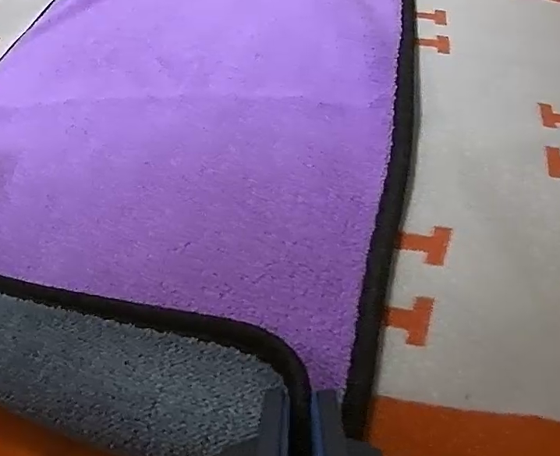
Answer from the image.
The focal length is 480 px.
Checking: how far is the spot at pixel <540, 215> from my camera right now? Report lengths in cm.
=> 15.9cm
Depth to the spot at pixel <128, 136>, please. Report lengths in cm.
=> 21.3cm
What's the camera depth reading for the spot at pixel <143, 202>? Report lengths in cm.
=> 18.7cm
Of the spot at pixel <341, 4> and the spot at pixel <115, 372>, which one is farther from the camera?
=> the spot at pixel <341, 4>
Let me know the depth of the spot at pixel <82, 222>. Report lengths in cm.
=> 18.7cm
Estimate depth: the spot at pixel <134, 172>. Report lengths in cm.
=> 19.8cm
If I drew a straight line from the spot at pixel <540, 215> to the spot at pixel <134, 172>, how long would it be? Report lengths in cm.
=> 16.5cm
